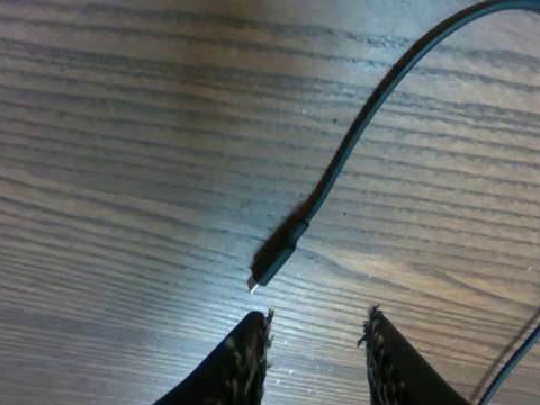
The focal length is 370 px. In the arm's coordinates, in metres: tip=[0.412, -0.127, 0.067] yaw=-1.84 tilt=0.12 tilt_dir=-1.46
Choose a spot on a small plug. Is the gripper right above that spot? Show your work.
Small plug: pixel (277, 261)
Spot straight below the gripper: (302, 214)
Error right in the picture ≈ -0.011 m
Error up in the picture ≈ -0.023 m
Picture right, in the arm's axes = (cos(yaw), sin(yaw)) = (cos(-1.84), sin(-1.84)) = (-0.266, -0.964)
Picture up, in the arm's axes = (-sin(yaw), cos(yaw)) = (0.964, -0.266)
Move = error right × picture right + error up × picture up = -0.011 × (-0.266, -0.964) + (-0.023) × (0.964, -0.266) = (-0.019, 0.017) m
New position = tip + move = (0.412, -0.127) + (-0.019, 0.017) = (0.393, -0.110) m
Length of the move = √((-0.019)² + 0.017²) = 0.025 m
Lined up (within 0.02 m)? 0.025 ≥ 0.02, so no
